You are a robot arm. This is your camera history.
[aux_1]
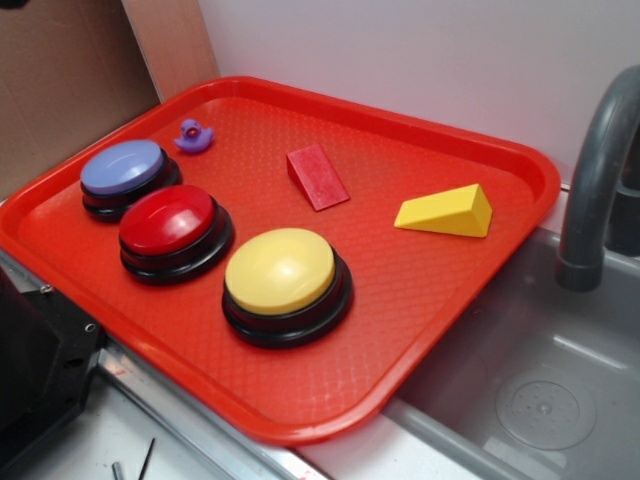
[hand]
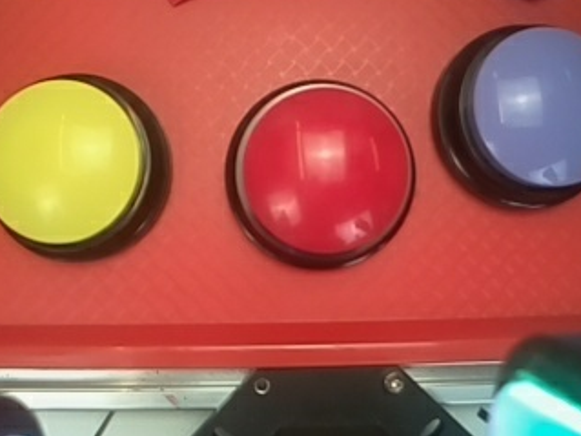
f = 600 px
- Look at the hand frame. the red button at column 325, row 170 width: 3.2 inches
